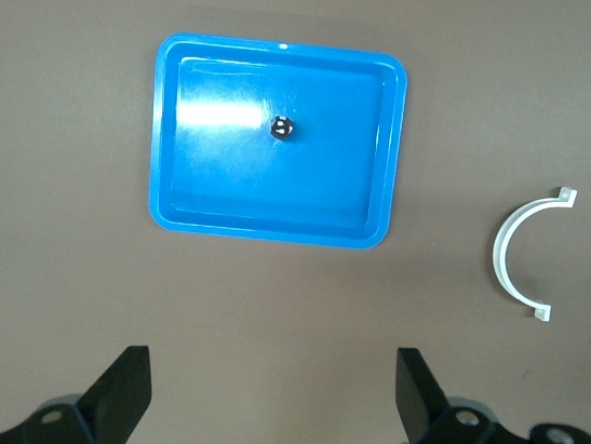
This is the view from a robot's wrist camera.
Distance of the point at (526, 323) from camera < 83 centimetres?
Yes
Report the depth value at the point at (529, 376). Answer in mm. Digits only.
655
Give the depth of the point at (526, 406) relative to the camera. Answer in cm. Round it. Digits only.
66
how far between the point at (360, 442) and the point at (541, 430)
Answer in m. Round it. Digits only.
0.65
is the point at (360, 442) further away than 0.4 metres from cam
Yes
